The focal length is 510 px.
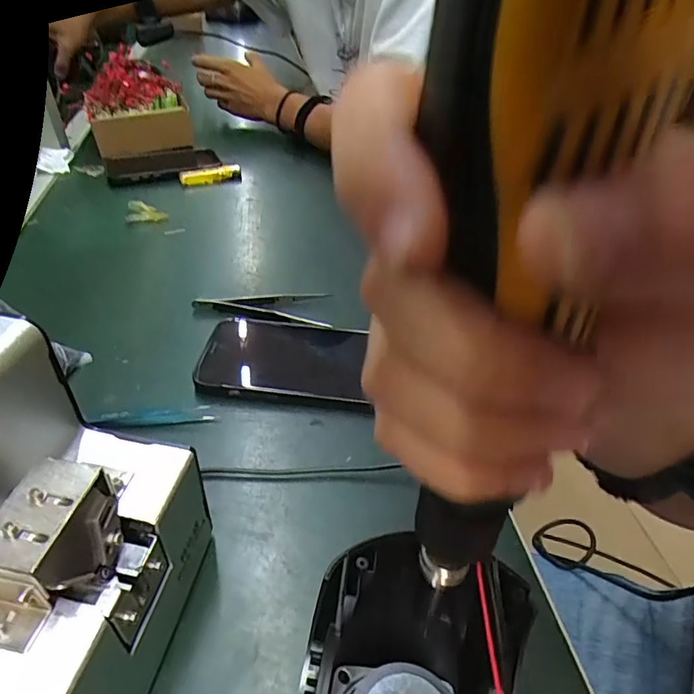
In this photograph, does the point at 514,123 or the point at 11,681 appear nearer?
the point at 514,123

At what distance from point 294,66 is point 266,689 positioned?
122.3 centimetres

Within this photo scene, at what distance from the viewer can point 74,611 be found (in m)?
0.181

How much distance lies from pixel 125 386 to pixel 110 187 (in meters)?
0.378

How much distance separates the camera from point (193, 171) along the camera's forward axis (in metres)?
0.655

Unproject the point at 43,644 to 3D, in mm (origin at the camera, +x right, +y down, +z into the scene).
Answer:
(-105, 103, 174)

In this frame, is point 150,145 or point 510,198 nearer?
point 510,198

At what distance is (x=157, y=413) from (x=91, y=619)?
178 mm

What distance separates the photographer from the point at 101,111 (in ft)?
2.343

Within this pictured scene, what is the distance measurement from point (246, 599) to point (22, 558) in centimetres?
12.5

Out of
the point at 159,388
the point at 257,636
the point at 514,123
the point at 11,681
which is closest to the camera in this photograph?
the point at 514,123

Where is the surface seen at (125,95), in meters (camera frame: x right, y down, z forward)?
(-0.321, -0.364, 0.733)

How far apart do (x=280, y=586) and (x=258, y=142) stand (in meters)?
0.734

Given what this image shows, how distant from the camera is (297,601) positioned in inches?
10.20

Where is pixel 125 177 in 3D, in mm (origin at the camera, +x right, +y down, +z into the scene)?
(-286, -218, 650)

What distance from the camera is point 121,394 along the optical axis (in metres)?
0.375

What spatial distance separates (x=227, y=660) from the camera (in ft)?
0.802

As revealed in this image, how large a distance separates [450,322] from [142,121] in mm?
765

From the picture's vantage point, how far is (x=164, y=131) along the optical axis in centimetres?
73.4

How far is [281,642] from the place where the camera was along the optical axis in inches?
9.73

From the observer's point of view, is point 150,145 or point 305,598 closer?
point 305,598

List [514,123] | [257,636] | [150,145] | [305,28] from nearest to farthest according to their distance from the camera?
[514,123] < [257,636] < [150,145] < [305,28]

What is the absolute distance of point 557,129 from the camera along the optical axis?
7.8 centimetres
